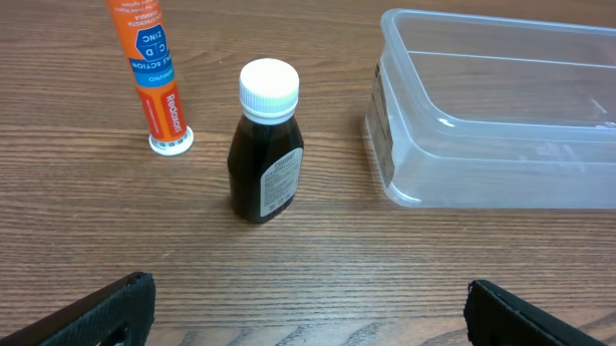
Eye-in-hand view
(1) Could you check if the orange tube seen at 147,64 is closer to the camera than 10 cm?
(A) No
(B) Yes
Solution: (A)
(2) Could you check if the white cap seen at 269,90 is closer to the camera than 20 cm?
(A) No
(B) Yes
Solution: (B)
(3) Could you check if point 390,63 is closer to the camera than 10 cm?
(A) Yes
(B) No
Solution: (B)
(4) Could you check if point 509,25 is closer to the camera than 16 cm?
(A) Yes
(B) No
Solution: (B)
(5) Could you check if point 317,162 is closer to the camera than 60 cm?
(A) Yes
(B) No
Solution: (A)
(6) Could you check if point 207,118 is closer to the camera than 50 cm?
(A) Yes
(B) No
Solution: (A)
